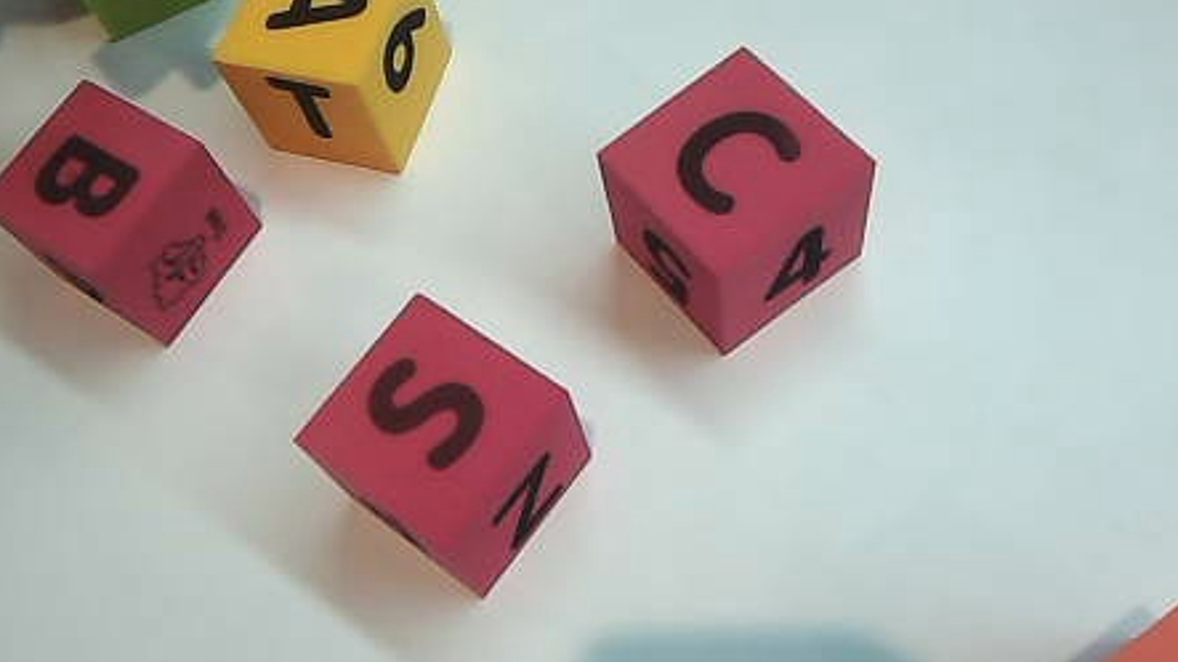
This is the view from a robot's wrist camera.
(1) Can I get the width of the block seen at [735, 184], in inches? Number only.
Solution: 2.6
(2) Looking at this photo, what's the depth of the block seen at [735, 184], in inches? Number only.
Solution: 12.2
